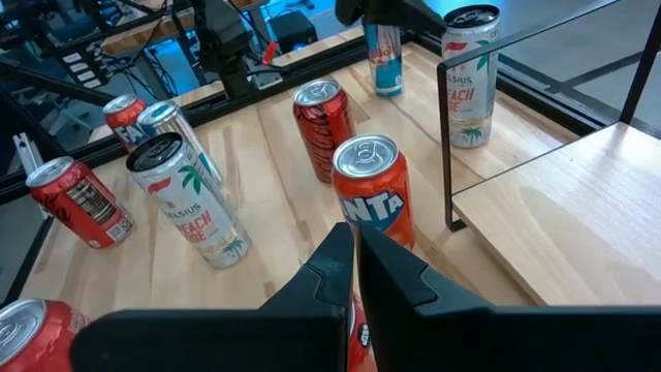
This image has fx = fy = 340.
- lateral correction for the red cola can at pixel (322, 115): left
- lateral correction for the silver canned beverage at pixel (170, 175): left
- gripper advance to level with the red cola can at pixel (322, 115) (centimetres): 27.1
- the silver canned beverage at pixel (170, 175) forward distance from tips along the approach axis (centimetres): 18.1
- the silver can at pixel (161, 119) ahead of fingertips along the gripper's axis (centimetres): 31.6
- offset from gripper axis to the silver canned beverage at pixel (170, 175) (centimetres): left: 15.0; down: 4.0
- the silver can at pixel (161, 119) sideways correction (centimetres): left: 21.8
